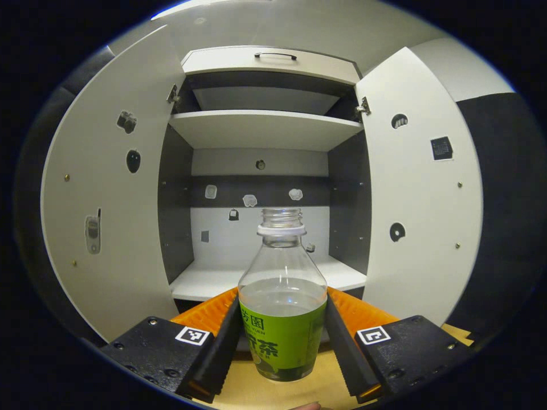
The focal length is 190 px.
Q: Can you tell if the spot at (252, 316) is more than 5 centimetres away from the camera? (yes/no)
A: Yes.
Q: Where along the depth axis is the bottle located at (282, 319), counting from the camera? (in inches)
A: Around 4 inches.
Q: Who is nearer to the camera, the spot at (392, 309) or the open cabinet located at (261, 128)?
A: Going with the spot at (392, 309).
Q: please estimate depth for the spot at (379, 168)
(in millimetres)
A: 337 millimetres from the camera.
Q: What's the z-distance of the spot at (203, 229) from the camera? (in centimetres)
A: 56 centimetres.
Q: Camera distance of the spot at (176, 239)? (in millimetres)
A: 425 millimetres, roughly.
